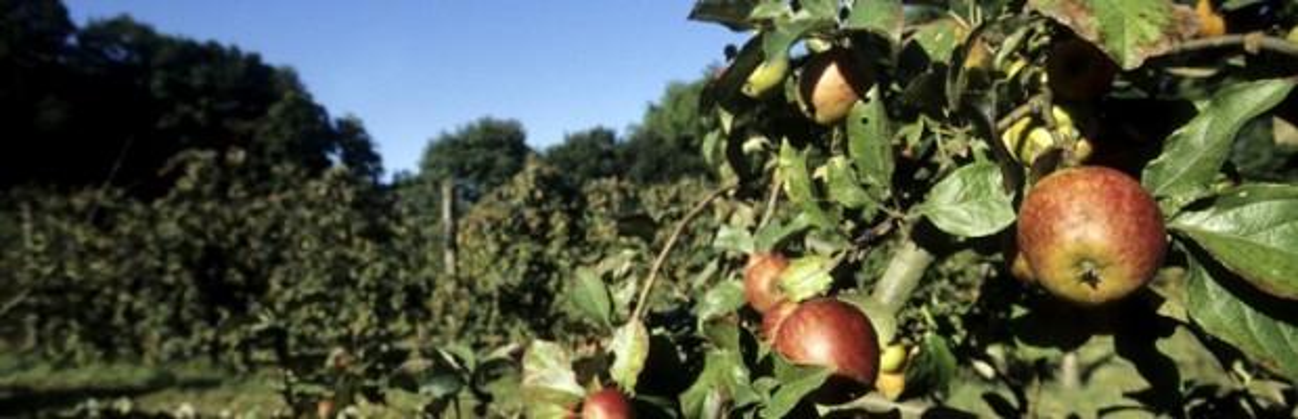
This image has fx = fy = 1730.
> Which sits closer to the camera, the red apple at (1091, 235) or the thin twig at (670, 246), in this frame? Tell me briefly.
Pretty sure it's the red apple.
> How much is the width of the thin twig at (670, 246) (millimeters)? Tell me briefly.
Close to 5 mm.
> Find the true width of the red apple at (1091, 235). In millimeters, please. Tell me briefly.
Approximately 74 mm.
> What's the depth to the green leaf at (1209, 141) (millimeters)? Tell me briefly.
That's 874 mm.
